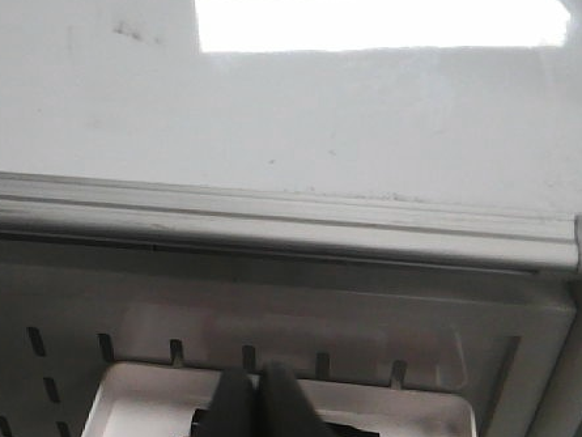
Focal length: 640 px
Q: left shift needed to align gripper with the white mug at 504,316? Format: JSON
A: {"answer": null}
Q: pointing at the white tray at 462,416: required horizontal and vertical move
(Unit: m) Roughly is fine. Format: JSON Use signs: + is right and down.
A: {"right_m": 0.11, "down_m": 0.14}
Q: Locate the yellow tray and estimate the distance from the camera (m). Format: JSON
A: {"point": null, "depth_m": null}
